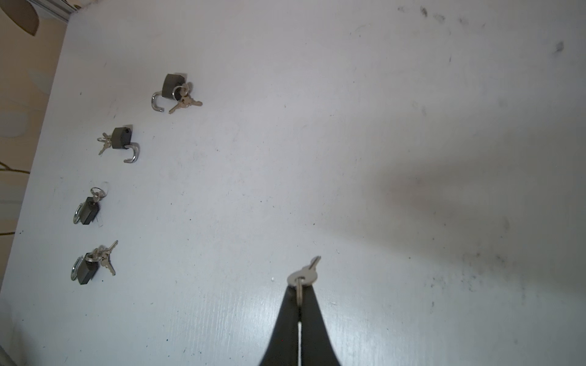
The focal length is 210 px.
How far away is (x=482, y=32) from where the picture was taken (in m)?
0.155

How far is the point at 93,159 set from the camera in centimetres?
36.3

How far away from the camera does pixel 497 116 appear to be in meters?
0.144

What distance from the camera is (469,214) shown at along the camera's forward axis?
0.142 m

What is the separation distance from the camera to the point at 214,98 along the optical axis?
26.2 cm

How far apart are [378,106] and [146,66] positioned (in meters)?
0.379

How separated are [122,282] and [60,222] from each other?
22.7 centimetres

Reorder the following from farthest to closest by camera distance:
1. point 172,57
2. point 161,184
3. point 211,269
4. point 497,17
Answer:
point 172,57 > point 161,184 > point 211,269 > point 497,17

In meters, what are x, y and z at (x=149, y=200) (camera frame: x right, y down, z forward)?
(-0.209, 0.029, 0.284)

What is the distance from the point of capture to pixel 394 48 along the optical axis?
180 mm

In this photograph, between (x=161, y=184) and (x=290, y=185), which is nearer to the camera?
(x=290, y=185)

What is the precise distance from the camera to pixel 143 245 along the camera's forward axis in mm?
275

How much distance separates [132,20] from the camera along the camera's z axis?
0.385 m

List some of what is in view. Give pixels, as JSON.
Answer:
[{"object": "key", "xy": [305, 273]}]

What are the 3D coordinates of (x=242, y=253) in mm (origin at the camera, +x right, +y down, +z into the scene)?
(-59, 73, 211)

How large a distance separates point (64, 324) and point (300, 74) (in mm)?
501

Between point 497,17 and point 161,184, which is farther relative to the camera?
point 161,184

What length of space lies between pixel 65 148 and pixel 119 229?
27.0 centimetres
